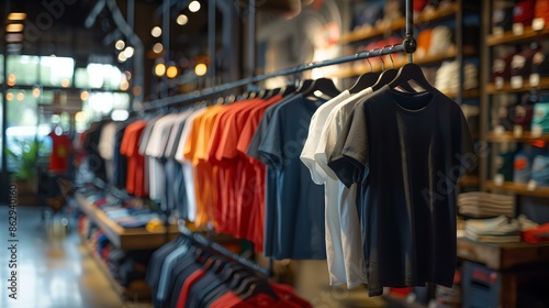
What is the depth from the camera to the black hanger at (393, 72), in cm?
228.5
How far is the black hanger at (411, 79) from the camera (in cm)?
223.4
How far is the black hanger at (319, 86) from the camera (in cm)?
271.9
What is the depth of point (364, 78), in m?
2.39
